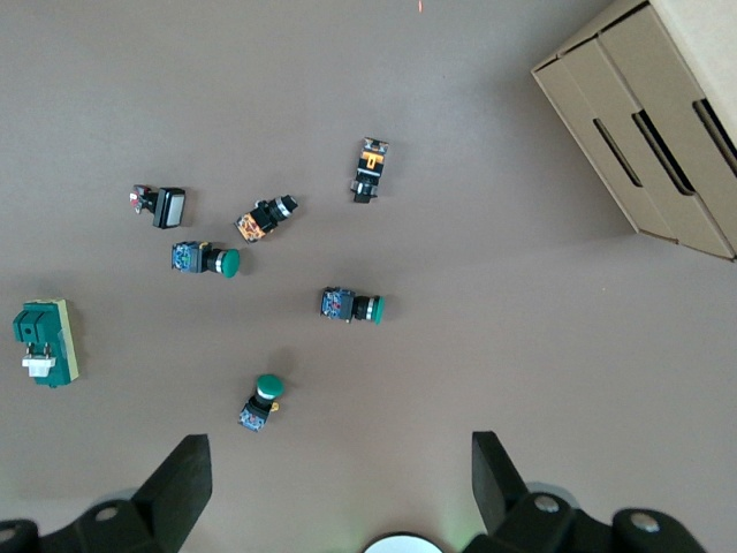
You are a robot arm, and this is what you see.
### Compared with the spot at pixel x=174, y=467, is the spot at pixel x=501, y=350 farther from the camera?
Yep.

### Estimate the distance from the camera to the spot at pixel x=282, y=218. Measure in millimetres. Use a full sentence.
In camera coordinates, the spot at pixel x=282, y=218 has a depth of 554 mm.

### How far is the spot at pixel x=475, y=20 away from the spot at pixel x=434, y=475, in millimetres? Use a full sentence.
The spot at pixel x=475, y=20 and the spot at pixel x=434, y=475 sit about 613 mm from each other.

### How far is it from the spot at pixel x=652, y=228 over to the spot at pixel x=174, y=467, in millimetres? Use a full sentence.
Between the spot at pixel x=652, y=228 and the spot at pixel x=174, y=467, the distance is 549 mm.

### How far off is the spot at pixel x=622, y=438 from whoever took this picture, in millimetres? Use a full sentence.
Seen from the camera, the spot at pixel x=622, y=438 lies at a depth of 638 mm.

### How far is the spot at pixel x=652, y=228 from where the picture was taken, in millimetres? Use a full sentence.
The camera sees the spot at pixel x=652, y=228 at a depth of 508 mm.

### Check if the spot at pixel x=434, y=475 is closer to camera than the spot at pixel x=475, y=20.
Nope.

### The spot at pixel x=622, y=438 is how far from the spot at pixel x=282, y=218, in millimetres? Use a full sentence.
The 3D distance between the spot at pixel x=282, y=218 and the spot at pixel x=622, y=438 comes to 569 mm.

